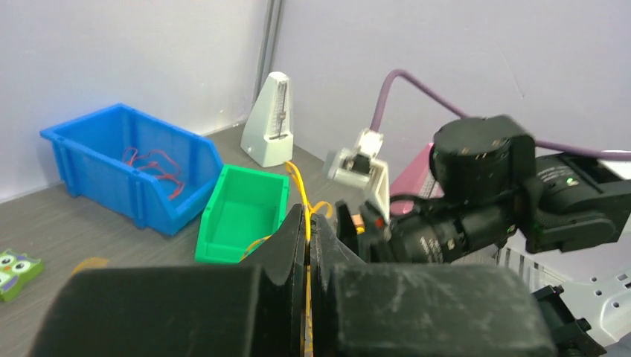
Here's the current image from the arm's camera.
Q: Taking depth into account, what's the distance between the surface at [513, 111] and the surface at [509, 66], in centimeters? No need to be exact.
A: Approximately 8cm
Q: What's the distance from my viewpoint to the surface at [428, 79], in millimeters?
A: Approximately 681mm
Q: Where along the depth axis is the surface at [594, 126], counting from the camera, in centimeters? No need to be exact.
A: Approximately 56cm
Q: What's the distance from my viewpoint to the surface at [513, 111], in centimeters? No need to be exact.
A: Approximately 62cm
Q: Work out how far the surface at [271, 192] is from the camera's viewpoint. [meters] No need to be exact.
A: Approximately 0.61m
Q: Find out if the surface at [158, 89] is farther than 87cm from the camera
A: No
